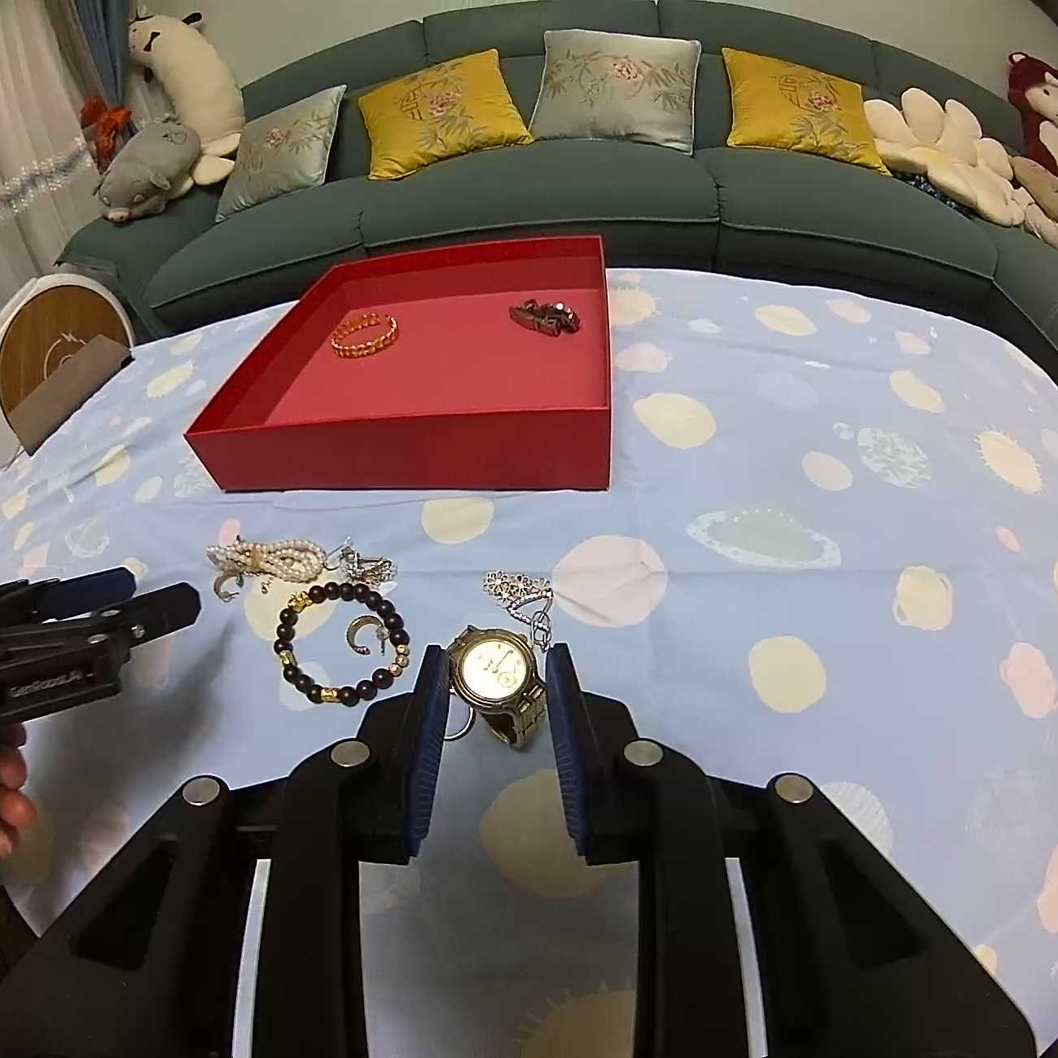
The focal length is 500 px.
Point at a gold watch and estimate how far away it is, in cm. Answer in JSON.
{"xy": [496, 677], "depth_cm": 11.7}
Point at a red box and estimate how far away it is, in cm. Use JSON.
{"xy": [515, 431], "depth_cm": 21.7}
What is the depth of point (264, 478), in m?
0.27
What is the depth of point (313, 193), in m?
1.02
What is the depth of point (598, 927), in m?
0.12
